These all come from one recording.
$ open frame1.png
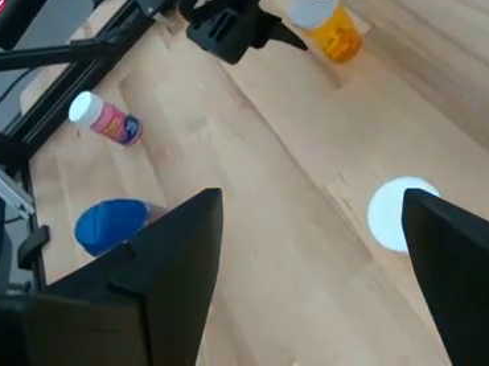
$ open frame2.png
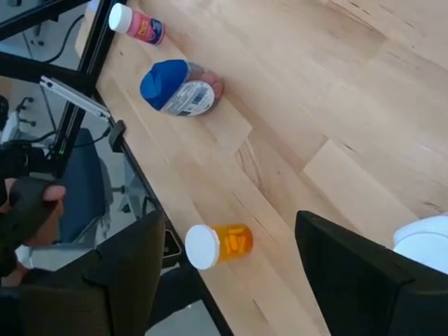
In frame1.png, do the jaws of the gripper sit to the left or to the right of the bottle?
Left.

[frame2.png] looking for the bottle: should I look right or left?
Left.

